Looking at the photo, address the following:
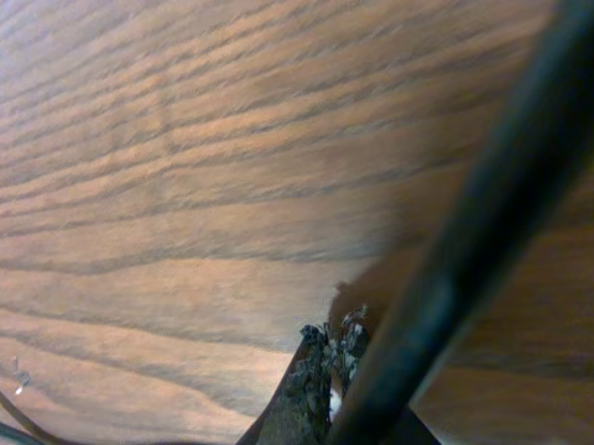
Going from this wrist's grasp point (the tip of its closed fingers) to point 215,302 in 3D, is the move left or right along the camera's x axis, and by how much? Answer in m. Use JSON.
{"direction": "left", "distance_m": 0.031}

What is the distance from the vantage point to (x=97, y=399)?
0.152 metres

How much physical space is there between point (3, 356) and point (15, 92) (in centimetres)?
11.1

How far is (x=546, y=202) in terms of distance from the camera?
0.247 feet

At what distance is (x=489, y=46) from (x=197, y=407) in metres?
0.126

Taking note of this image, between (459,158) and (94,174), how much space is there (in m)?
0.120

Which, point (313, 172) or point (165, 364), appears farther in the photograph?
point (165, 364)

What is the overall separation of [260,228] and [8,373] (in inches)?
5.80

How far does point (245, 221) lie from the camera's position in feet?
0.369

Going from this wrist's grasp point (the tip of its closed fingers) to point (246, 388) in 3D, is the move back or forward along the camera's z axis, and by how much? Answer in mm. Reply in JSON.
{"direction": "forward", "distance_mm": 22}

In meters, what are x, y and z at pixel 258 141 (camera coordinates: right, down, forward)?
(-0.010, -0.022, 0.109)

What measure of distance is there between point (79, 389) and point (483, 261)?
152 mm

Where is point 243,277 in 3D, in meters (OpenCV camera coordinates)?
(-0.015, 0.015, 0.114)

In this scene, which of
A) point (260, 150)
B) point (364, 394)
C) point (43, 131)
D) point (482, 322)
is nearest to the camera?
point (364, 394)

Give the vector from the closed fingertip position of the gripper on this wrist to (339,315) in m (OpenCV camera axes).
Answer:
(0.003, -0.011, 0.005)

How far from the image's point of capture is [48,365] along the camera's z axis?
0.165m

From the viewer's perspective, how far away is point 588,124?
71mm

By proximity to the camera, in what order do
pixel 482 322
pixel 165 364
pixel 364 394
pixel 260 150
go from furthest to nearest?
pixel 165 364 > pixel 260 150 > pixel 482 322 > pixel 364 394

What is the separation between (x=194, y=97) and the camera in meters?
0.119

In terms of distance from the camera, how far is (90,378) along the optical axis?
15.2cm

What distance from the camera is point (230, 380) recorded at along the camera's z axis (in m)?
0.119

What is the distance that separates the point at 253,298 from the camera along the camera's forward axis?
0.113 metres

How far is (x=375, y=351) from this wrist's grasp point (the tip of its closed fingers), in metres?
0.012

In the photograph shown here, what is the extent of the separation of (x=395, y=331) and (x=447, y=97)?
5.4 cm

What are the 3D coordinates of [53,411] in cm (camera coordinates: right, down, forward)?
(-9.5, 7.5, 16.6)

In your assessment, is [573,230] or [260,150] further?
[260,150]

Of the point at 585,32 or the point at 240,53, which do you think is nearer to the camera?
the point at 585,32
